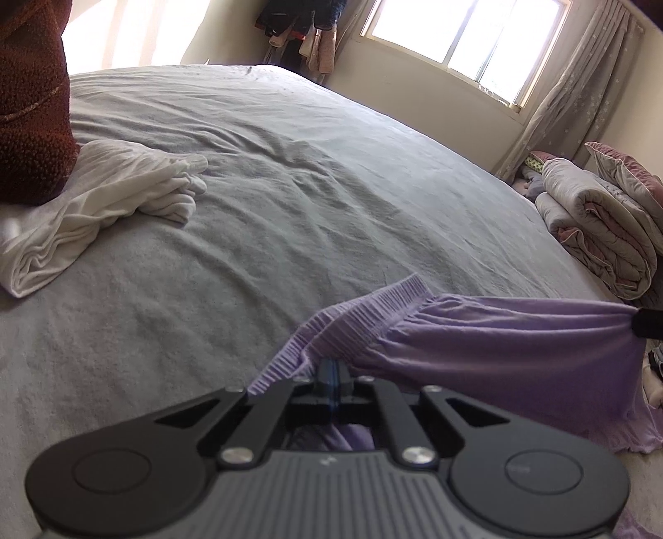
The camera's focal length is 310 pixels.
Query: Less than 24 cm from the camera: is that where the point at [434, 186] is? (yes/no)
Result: No.
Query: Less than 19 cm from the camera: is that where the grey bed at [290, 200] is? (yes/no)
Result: No.
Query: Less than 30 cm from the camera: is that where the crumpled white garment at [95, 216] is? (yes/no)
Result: Yes.
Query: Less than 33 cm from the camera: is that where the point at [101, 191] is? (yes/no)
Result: Yes.
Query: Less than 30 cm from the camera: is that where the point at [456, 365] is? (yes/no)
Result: Yes.
